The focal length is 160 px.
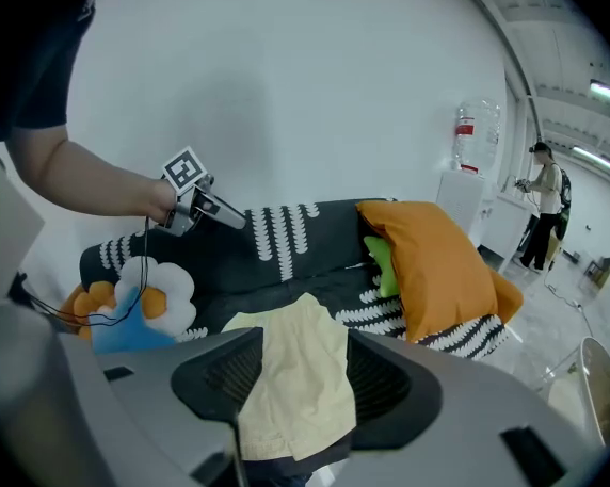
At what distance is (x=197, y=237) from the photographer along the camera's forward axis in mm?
507

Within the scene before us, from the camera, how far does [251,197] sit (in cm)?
56.7

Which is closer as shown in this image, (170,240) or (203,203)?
(203,203)

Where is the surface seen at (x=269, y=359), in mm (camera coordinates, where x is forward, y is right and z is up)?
(346, -91, -292)

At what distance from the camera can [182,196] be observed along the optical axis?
245 mm

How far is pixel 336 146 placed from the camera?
22.57 inches

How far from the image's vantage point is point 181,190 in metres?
0.24

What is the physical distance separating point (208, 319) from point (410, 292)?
0.62 m

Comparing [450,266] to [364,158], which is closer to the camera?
[450,266]

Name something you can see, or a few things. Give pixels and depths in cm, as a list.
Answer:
- shorts (293, 383): 29.1 cm

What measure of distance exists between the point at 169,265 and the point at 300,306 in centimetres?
47.3

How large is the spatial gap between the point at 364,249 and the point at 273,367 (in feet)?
1.84

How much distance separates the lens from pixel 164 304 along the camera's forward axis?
1.374ft

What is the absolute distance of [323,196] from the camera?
64.9cm

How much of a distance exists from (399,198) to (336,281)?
56.5cm

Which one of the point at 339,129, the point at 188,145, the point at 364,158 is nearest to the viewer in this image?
the point at 188,145

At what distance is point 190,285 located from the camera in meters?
0.49

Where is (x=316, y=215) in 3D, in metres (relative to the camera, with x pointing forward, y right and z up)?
(0.605, 0.042, 0.105)
